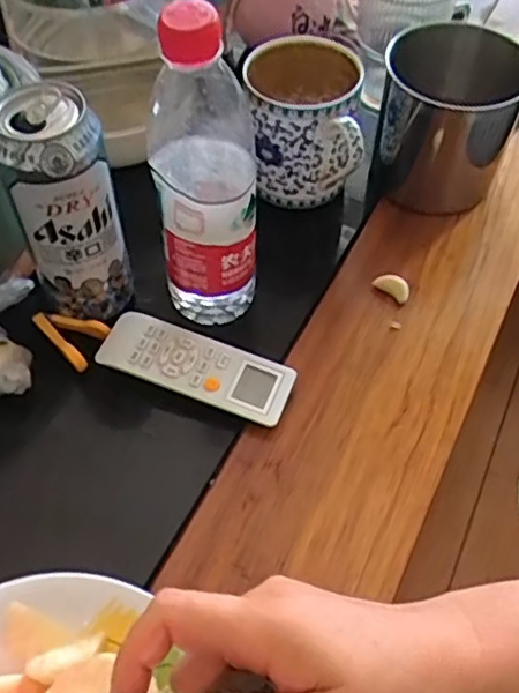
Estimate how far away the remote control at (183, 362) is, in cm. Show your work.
Edge pixels: (107, 335), (286, 403)
True size across the view ≈ 13.4 cm
Apparent size = √((286 - 107)² + (403 - 335)²) = 191 px
Focal length ≈ 690 px
Depth = focal length × true size / apparent size = 690 × 13.4 / 191 = 48.4 cm
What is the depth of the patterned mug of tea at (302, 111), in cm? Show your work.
Edge pixels: (302, 34), (302, 209)
True size across the view ≈ 14.2 cm
Apparent size = 209 - 34 = 175 px
Depth = focal length × true size / apparent size = 690 × 14.2 / 175 = 56.0 cm
